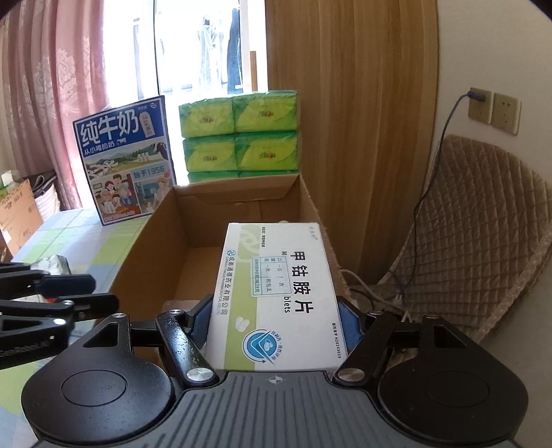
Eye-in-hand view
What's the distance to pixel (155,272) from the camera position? 31.2 cm
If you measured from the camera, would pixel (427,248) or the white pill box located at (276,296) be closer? the white pill box located at (276,296)
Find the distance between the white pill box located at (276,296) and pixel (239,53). 213.5 cm
